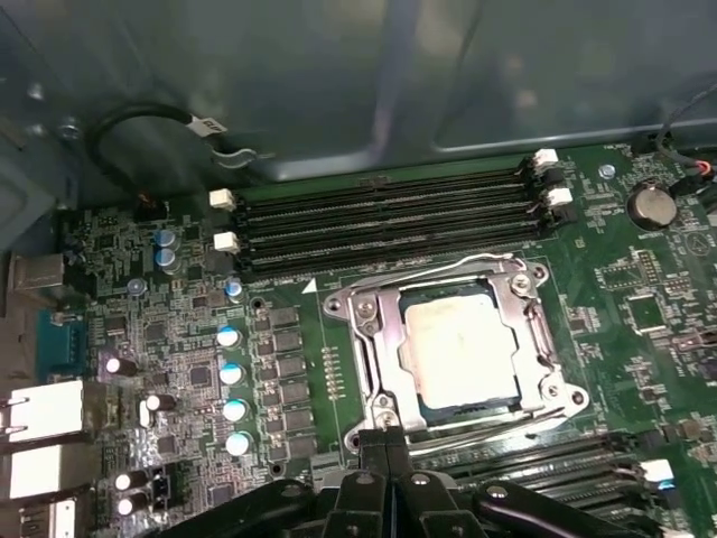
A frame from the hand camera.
How much deeper does pixel 199,211 sit in the image than pixel 114,463? Reply in plain English. I'd say 3.5 cm.
Estimate how far from the lens pixel 691,216 is. Reply in plain English. Looks like 21.8 cm.
How far from the camera would you say pixel 596,346 is? Reply in plain English. Around 19.3 cm.
How far is pixel 611,272 from me, looking through this camera? Reply in plain English. 20.5 cm.
Find the depth of pixel 294,327. Reply in plain English. 18.6 cm from the camera.
